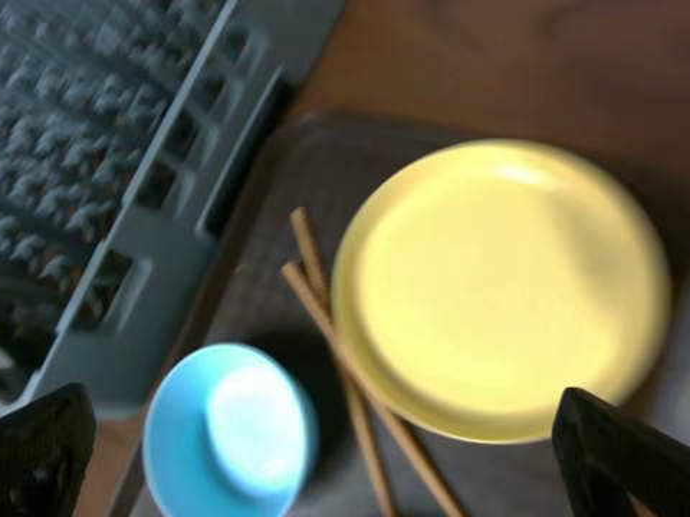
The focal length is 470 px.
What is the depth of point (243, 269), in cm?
37.5
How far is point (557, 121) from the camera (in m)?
0.313
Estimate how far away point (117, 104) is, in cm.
46.5
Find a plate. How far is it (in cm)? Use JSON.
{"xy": [499, 277], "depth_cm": 29.8}
